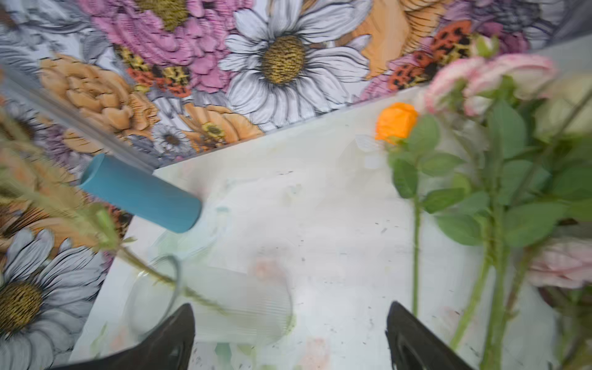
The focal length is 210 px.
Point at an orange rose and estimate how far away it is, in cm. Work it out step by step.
Pixel: (397, 118)
Edges: (378, 118), (412, 127)
Size in the image = √((412 - 378)² + (127 - 118)²) = 35 px
Physical size ≈ 5.4 cm
Depth = focal length · physical size / size in the image = 210 · 5.4 / 35 = 32.4 cm
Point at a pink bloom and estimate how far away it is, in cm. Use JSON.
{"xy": [461, 70], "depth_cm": 28.4}
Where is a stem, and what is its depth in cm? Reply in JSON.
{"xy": [416, 198], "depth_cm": 30.2}
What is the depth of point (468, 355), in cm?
21.8
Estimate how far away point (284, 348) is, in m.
0.30
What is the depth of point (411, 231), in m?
0.29
